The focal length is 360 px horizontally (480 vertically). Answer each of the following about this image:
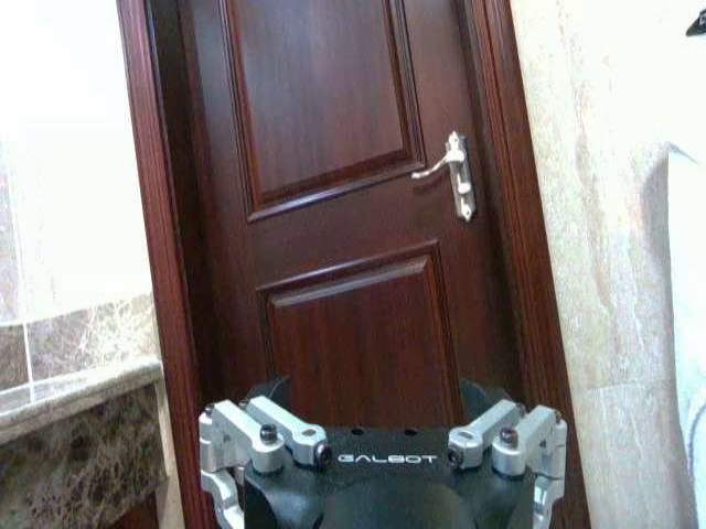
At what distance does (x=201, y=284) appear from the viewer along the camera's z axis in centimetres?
85.8

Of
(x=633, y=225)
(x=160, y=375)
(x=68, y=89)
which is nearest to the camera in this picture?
(x=633, y=225)

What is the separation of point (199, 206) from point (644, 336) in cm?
96.1

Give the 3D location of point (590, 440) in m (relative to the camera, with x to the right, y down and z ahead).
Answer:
(0.426, 0.232, 0.649)

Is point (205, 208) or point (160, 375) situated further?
point (205, 208)

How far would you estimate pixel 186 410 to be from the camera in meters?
0.789

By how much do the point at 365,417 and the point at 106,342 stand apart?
608 mm

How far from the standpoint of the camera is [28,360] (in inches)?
33.30

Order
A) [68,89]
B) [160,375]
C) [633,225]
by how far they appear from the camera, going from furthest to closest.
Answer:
[68,89], [160,375], [633,225]

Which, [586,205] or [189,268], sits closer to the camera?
[586,205]

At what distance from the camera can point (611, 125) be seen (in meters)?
0.649

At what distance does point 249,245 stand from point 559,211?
0.679 meters

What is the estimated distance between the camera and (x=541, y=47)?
676 mm

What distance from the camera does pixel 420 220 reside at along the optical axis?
2.651 feet

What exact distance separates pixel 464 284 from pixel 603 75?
38.7cm

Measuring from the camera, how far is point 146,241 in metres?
0.830

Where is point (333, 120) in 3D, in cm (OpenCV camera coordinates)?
(-5.4, -26.6, 85.1)

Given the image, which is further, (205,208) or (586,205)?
(205,208)

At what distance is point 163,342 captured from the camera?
2.611 ft

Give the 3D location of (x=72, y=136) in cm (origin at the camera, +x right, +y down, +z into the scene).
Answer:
(-69.1, -24.5, 87.2)

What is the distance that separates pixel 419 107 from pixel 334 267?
335 millimetres

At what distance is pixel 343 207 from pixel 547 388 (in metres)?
0.504

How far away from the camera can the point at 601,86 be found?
2.145 feet
